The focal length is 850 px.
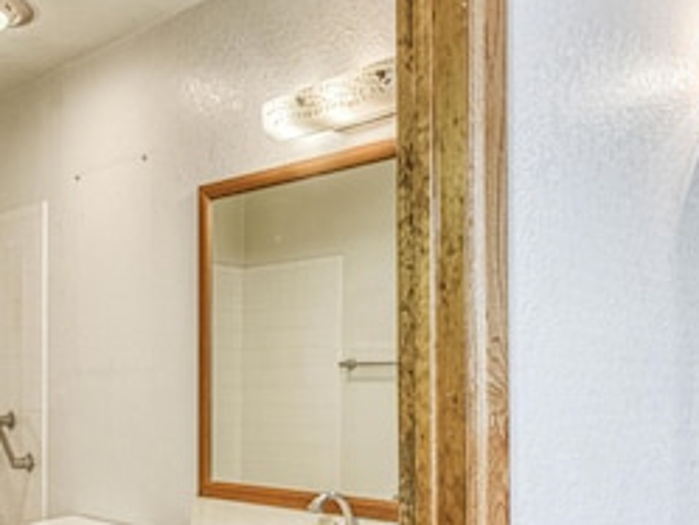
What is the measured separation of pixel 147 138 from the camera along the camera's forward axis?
293 cm

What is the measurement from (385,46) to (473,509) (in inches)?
53.6

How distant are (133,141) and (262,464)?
119 centimetres

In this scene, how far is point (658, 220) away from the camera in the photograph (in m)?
1.49

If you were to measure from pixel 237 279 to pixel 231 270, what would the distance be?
0.11ft

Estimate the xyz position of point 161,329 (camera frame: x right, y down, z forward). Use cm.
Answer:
(-56, 22, 277)

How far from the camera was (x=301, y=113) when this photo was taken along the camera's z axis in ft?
7.54

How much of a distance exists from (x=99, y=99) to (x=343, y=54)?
1203 millimetres

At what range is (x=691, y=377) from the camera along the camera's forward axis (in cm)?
155

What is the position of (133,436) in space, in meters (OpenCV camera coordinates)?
(-0.67, 0.57, 2.82)

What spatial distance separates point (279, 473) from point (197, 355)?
18.9 inches

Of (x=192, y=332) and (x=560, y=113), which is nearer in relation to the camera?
(x=560, y=113)

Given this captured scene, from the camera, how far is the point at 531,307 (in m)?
1.19

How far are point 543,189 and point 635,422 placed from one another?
0.45 meters

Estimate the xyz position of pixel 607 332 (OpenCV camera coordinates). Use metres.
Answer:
(0.42, 0.11, 1.33)

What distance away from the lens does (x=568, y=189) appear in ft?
4.21

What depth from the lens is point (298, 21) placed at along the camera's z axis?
7.91 feet

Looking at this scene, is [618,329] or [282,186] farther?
[282,186]

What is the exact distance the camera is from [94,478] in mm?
2952

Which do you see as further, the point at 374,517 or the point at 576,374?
the point at 374,517

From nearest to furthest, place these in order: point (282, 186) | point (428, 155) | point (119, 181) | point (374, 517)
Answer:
point (428, 155) → point (374, 517) → point (282, 186) → point (119, 181)

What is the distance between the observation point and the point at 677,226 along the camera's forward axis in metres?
1.55

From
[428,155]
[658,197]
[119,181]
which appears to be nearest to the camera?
[428,155]
